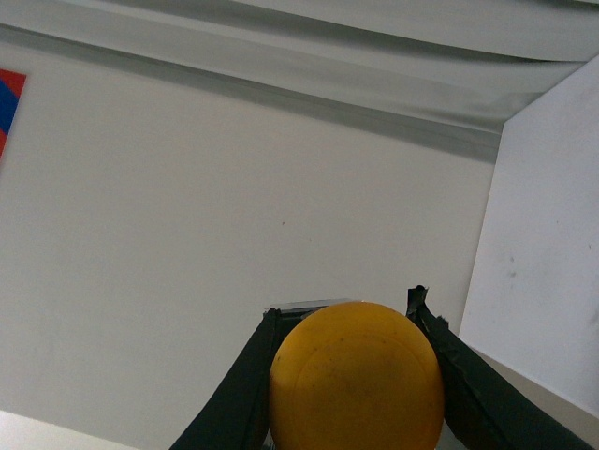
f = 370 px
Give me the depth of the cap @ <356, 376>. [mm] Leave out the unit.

75

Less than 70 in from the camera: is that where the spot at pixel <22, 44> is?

Yes.

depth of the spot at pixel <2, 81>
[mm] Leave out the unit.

821

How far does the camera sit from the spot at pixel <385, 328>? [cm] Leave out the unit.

7.9

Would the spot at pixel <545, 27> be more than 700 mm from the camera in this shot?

No.

